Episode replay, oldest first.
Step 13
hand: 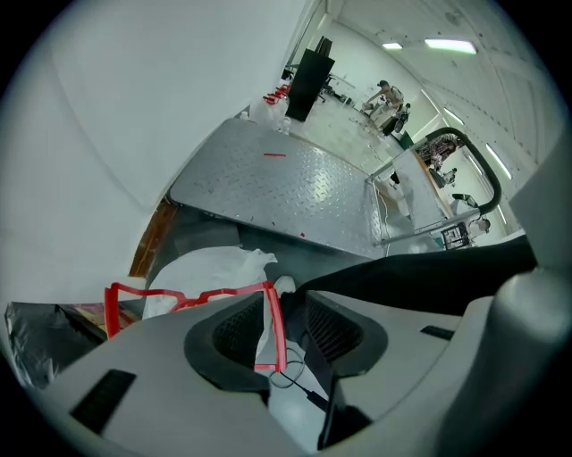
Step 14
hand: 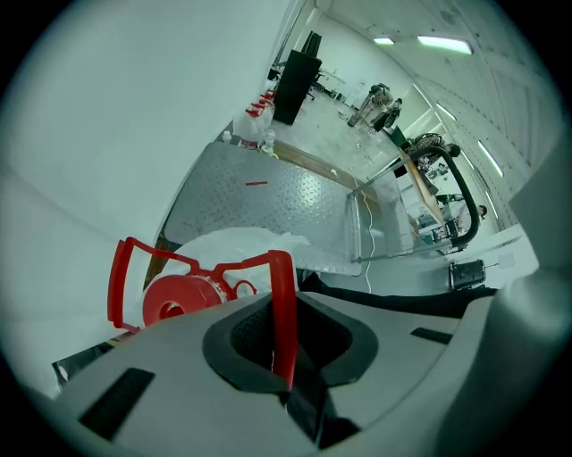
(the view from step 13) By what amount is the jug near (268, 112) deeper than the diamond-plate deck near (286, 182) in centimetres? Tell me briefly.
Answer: I'd say 34.1 centimetres.
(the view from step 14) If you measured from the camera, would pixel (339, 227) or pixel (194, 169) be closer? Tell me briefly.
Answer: Should be pixel (194, 169).
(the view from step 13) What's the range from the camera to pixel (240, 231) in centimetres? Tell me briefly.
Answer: Looks like 62.2 centimetres.
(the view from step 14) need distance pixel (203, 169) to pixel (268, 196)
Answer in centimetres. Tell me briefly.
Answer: The distance is about 38.9 centimetres.
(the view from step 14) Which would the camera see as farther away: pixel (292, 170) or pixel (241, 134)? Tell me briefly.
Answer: Pixel (241, 134), by depth.
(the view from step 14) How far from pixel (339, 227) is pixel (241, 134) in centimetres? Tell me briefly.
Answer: Around 112.8 centimetres.
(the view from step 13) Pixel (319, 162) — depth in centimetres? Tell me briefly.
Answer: Maybe 75.1 centimetres.
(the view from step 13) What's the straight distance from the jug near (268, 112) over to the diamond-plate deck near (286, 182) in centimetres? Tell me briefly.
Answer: Best guess: 88.4 centimetres.
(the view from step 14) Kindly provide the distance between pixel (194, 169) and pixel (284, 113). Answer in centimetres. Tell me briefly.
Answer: Close to 187.2 centimetres.
